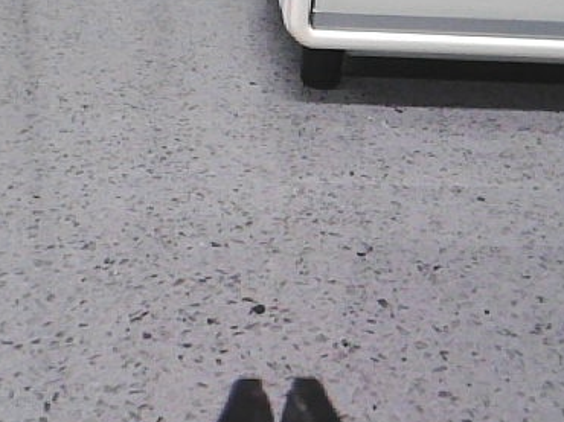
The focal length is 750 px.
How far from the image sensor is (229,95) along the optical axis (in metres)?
0.314

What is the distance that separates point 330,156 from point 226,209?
0.165 ft

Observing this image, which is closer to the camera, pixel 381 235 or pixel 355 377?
pixel 355 377

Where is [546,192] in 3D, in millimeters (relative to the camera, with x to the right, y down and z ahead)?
(89, -6, 256)

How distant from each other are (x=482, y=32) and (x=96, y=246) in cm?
17.2

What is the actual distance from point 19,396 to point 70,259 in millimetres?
52

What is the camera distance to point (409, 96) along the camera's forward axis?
31.6 centimetres

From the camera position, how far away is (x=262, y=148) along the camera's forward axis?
277mm

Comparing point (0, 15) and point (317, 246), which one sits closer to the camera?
point (317, 246)

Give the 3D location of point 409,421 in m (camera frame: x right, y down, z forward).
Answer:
(0.030, 0.049, 0.176)

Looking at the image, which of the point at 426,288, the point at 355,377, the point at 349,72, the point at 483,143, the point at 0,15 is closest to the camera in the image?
the point at 355,377

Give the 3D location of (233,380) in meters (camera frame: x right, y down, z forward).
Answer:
(-0.012, 0.041, 0.184)

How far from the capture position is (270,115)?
0.982ft

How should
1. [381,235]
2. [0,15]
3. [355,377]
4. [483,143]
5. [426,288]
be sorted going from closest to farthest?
[355,377] → [426,288] → [381,235] → [483,143] → [0,15]

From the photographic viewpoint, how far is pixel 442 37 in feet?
0.964

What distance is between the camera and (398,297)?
21.0 cm

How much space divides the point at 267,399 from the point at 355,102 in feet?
0.727

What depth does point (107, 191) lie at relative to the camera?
0.250 meters

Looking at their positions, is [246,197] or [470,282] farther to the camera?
[246,197]

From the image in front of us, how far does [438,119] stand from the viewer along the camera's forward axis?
299 mm

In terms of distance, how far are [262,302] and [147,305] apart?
1.25 inches

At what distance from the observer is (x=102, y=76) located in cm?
32.4

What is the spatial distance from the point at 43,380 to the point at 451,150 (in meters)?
0.167
